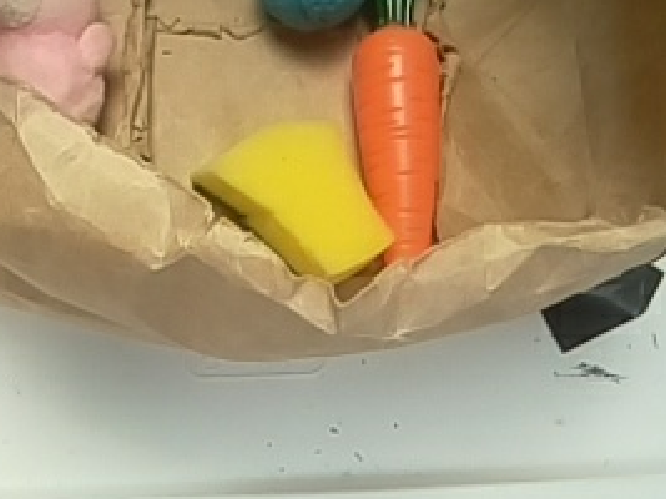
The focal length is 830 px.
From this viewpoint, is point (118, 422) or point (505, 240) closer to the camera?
point (505, 240)

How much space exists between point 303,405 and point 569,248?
0.128m

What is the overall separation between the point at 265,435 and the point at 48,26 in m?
0.149

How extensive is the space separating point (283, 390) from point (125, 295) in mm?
114

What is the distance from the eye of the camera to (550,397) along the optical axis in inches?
11.55

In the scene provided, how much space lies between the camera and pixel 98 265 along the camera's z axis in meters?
0.168

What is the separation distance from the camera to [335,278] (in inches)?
10.32

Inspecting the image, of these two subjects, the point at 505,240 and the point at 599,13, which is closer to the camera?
the point at 505,240

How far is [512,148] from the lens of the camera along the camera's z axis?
1.001ft

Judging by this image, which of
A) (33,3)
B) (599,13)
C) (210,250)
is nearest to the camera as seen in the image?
(210,250)

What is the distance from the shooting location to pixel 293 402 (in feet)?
0.909

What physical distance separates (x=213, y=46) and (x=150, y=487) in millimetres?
155

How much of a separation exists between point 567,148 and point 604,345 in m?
0.070

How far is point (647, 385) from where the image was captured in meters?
0.300

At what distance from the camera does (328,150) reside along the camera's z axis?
0.269 meters

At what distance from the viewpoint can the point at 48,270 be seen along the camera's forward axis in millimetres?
174

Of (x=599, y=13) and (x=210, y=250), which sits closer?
(x=210, y=250)

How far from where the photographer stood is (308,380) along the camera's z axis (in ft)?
0.917

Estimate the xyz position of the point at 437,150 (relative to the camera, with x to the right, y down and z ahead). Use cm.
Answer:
(3.4, -3.2, 28.7)

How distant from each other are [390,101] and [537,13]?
73mm

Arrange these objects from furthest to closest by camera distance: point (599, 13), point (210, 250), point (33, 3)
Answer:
point (599, 13) → point (33, 3) → point (210, 250)

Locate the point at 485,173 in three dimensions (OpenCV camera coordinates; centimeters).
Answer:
(5.1, -2.5, 29.6)

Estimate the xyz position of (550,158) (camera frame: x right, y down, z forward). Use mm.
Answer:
(75, -31, 310)
